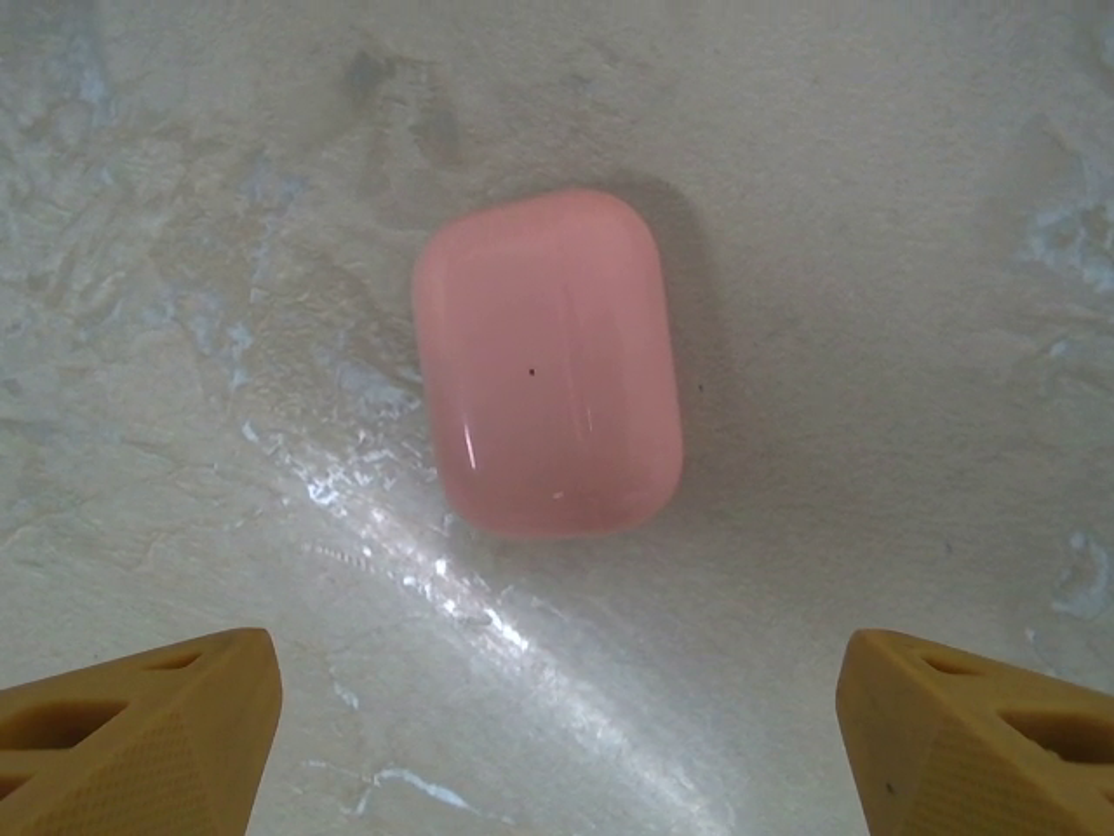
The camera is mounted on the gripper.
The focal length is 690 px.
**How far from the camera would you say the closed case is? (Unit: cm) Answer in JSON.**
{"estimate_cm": 11.4}

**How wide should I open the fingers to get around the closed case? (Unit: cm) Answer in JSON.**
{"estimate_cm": 4.3}

